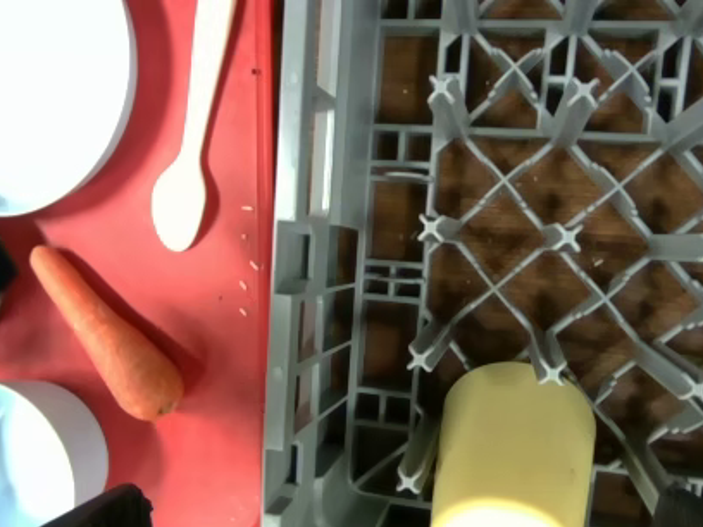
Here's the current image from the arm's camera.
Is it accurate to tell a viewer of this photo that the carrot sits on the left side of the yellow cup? Yes.
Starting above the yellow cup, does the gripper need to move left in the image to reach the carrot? Yes.
